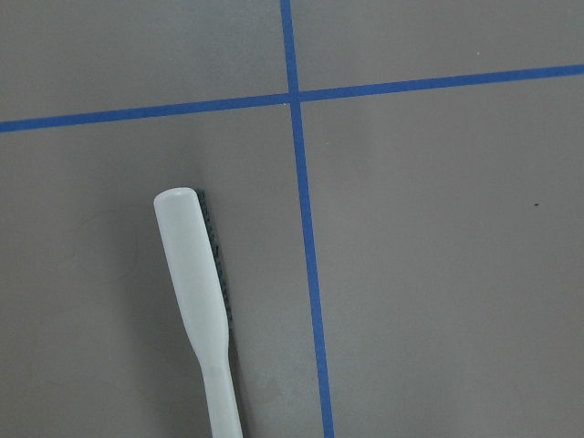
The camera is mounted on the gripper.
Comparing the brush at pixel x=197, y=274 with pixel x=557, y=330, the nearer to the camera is the brush at pixel x=197, y=274.
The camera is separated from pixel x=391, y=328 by forty-two centimetres.
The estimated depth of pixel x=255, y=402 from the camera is forty-two centimetres.
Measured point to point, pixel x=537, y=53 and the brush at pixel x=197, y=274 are thirty-nine centimetres apart.
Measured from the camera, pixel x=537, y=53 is forty-two centimetres away.
